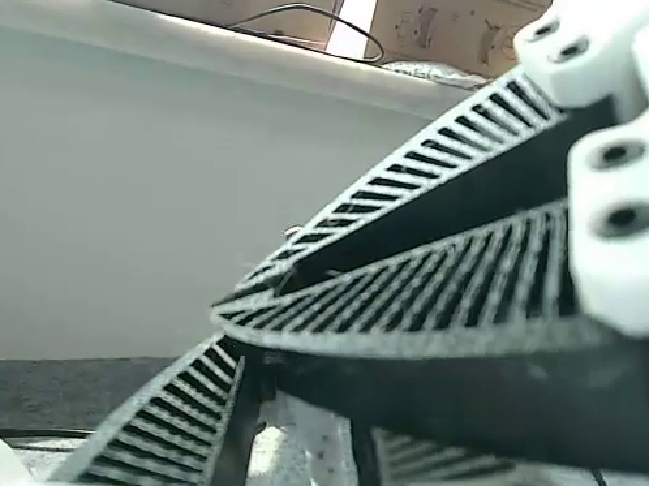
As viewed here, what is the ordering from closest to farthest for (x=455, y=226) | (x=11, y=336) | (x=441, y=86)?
(x=455, y=226)
(x=11, y=336)
(x=441, y=86)

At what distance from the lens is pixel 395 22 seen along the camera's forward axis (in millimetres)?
551

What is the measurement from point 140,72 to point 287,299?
13.84 inches

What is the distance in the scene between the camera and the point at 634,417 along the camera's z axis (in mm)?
62

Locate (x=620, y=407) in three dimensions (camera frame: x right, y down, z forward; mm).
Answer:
(31, 17, 62)

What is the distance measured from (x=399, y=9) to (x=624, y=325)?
54.0 cm

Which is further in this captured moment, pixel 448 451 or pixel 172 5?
pixel 172 5

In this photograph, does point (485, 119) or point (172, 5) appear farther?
point (172, 5)

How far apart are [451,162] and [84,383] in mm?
418

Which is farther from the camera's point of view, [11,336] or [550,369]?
[11,336]

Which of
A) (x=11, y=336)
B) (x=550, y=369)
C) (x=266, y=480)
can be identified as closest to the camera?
(x=550, y=369)

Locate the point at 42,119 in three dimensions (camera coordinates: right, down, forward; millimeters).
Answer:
(-193, -85, 400)

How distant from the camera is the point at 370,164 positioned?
52.0cm

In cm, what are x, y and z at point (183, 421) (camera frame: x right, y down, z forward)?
(-2.3, 2.9, 9.5)

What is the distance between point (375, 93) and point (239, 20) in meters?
0.12

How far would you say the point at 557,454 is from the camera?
69 millimetres

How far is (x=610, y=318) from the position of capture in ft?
0.20

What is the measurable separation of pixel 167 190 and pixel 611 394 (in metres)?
0.42

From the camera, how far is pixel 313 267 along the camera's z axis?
0.12m

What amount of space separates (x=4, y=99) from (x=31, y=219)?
8.4cm

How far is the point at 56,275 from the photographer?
0.44 meters

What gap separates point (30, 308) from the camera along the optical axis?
0.43 m

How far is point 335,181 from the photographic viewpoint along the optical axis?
512 millimetres
